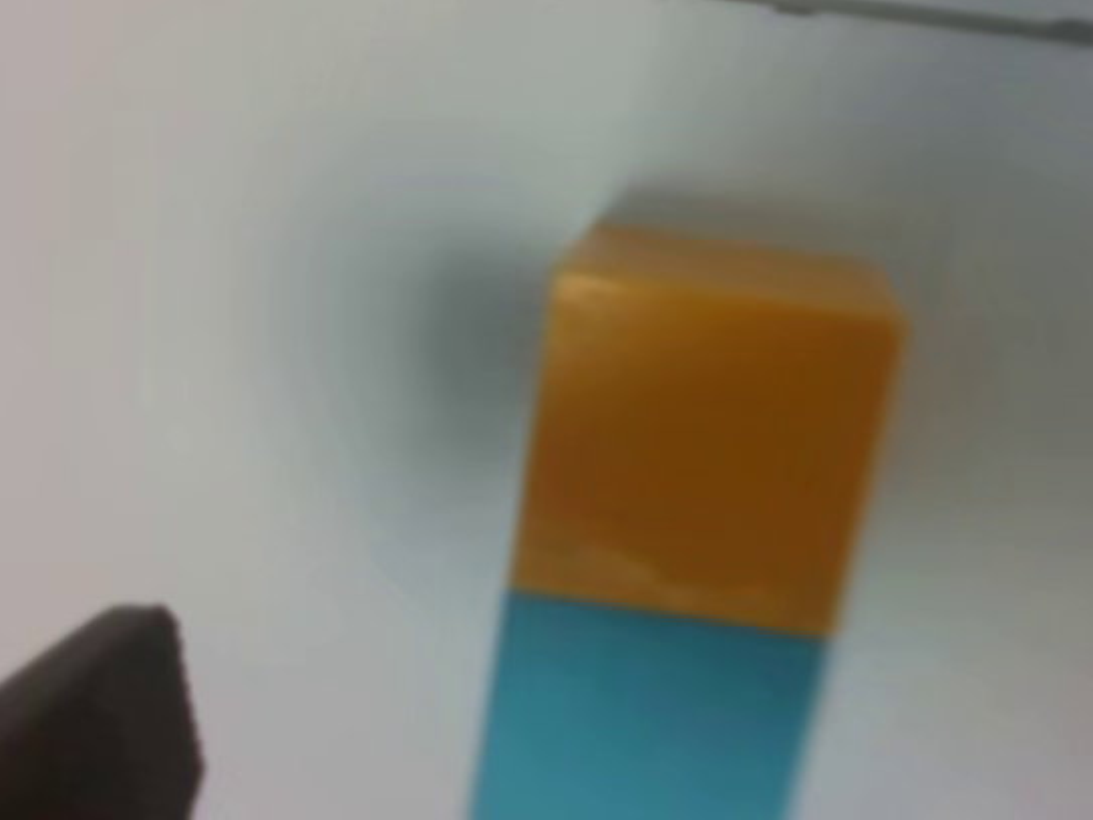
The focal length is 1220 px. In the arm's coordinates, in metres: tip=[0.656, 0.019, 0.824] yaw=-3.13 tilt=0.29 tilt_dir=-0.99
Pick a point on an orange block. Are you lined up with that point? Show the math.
Orange block: pixel (675, 512)
Going straight down, the gripper lands at: (681, 552)
Offset right in the image ≈ 0.000 m
Offset up in the image ≈ 0.005 m
Image right, in the arm's axes = (cos(yaw), sin(yaw)) = (cos(-3.13), sin(-3.13)) = (-1.000, -0.012)
Image up, in the arm's axes = (-sin(yaw), cos(yaw)) = (0.012, -1.000)
Move = offset right * image right + offset up * image up = 0.000 * (-1.000, -0.012) + 0.005 * (0.012, -1.000) = (0.000, -0.005) m
New position = tip + move = (0.656, 0.019) + (0.000, -0.005) = (0.656, 0.014) m
Length of the move = sqrt(0.000^2 + (-0.005)^2) = 0.005 m
Lined up (within 0.02 m)? 0.005 < 0.02, so yes
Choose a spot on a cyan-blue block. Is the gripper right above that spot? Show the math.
Cyan-blue block: pixel (631, 714)
Going straight down, the gripper lands at: (681, 552)
Offset right in the image ≈ -0.005 m
Offset up in the image ≈ -0.021 m
Image right, in the arm's axes = (cos(yaw), sin(yaw)) = (cos(-3.13), sin(-3.13)) = (-1.000, -0.012)
Image up, in the arm's axes = (-sin(yaw), cos(yaw)) = (0.012, -1.000)
Move = offset right * image right + offset up * image up = -0.005 * (-1.000, -0.012) + (-0.021) * (0.012, -1.000) = (0.005, 0.021) m
New position = tip + move = (0.656, 0.019) + (0.005, 0.021) = (0.661, 0.040) m
Length of the move = sqrt(0.005^2 + 0.021^2) = 0.022 m
Lined up (within 0.02 m)? 0.022 >= 0.02, so no
